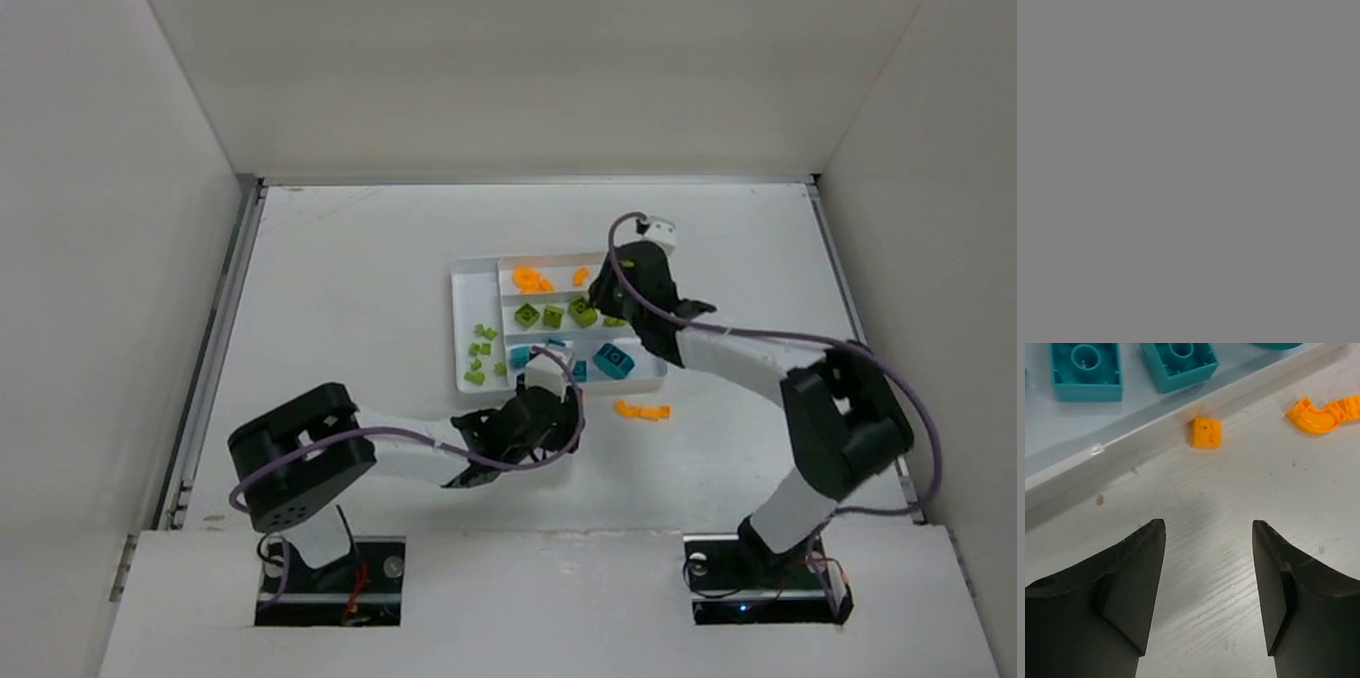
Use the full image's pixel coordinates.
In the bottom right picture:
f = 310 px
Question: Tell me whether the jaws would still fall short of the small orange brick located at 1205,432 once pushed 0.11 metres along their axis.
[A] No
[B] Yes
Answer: [A]

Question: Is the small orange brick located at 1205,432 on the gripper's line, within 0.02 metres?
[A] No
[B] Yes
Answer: [B]

